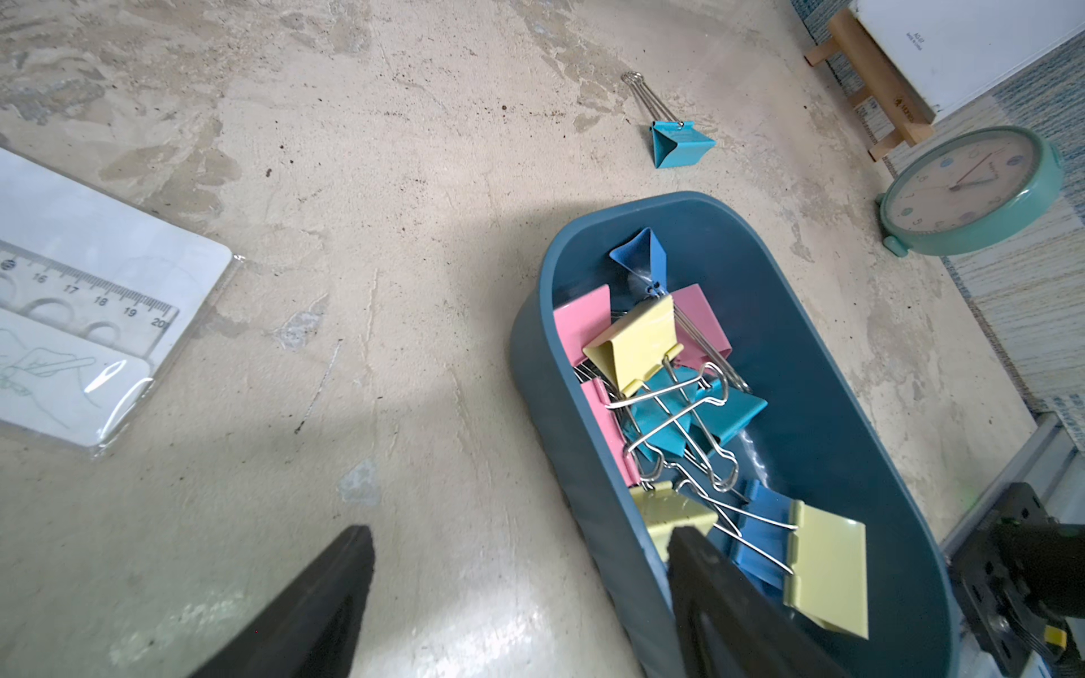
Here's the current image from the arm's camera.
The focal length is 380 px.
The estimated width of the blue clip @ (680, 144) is 4 centimetres.
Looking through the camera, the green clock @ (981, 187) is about 38 centimetres away.
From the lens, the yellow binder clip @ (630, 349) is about 19 centimetres away.
